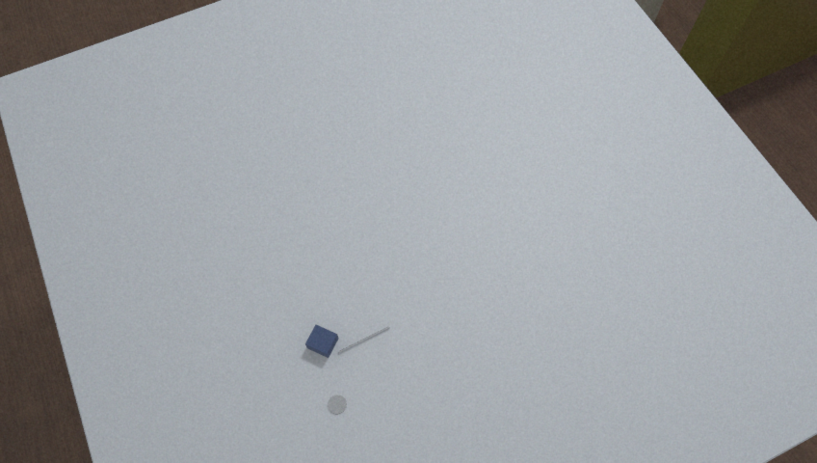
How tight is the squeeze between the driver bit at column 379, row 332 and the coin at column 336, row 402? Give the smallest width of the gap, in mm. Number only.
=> 56
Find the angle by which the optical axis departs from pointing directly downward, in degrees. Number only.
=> 26
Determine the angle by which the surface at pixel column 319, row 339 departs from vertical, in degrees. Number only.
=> 90
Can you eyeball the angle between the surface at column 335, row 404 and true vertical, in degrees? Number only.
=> 90
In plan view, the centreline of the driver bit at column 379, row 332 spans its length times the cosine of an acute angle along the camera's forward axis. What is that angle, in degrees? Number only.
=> 63
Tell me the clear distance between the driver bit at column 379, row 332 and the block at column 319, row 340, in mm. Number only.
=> 8
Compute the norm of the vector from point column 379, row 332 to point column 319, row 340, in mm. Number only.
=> 83
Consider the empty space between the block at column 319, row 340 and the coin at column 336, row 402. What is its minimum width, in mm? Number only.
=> 52
